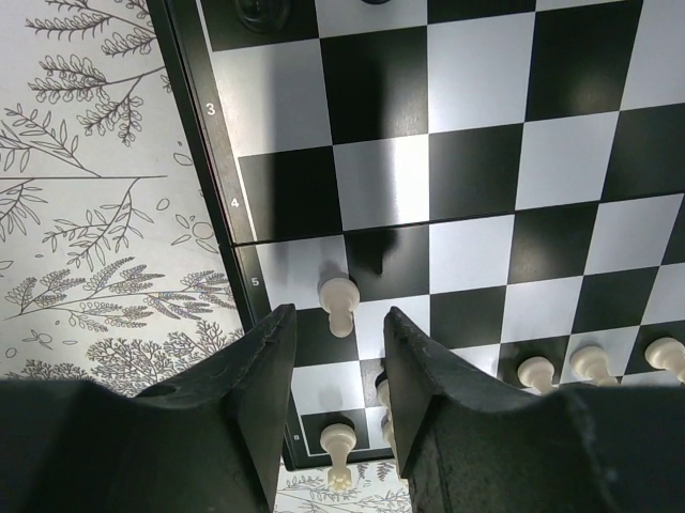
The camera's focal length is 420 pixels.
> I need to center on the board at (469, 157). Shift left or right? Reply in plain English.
That's right.
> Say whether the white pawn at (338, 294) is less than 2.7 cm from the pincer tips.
yep
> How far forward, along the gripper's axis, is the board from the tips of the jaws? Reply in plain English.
3.6 cm from the fingertips.
